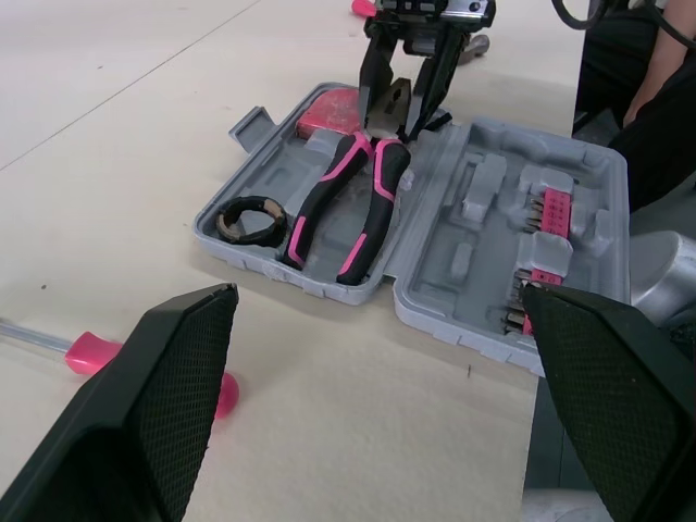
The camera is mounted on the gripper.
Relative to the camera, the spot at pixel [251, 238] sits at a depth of 26.2 cm.
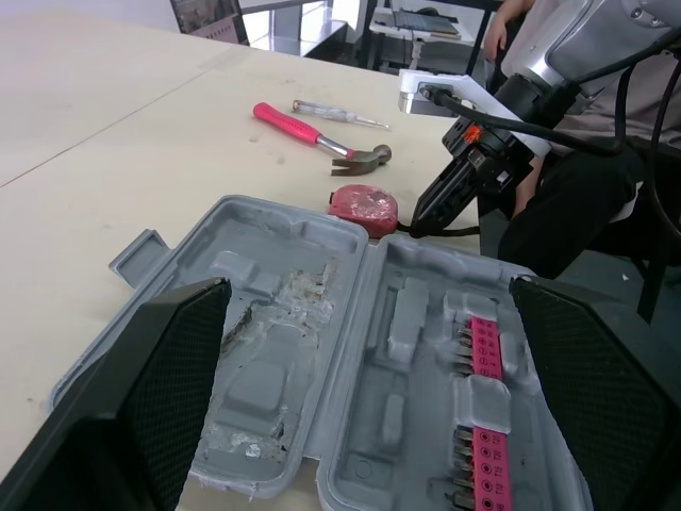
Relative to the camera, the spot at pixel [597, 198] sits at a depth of 78.7 cm.
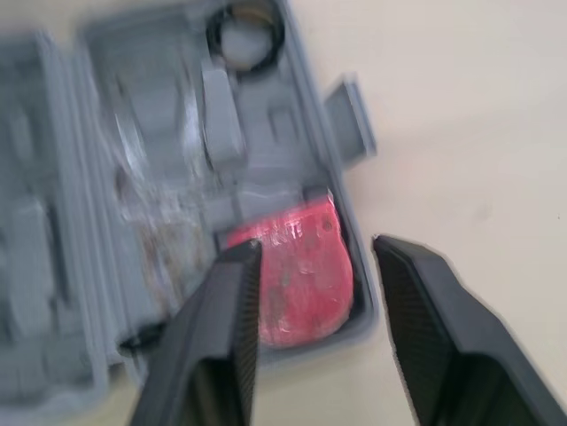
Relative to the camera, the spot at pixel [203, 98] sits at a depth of 19.4 cm.
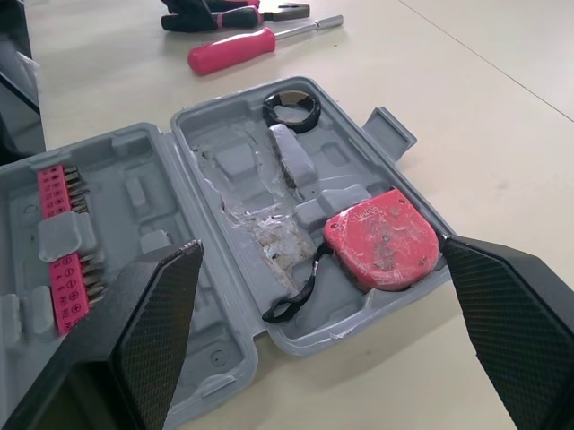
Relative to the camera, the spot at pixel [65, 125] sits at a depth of 28.7 cm.
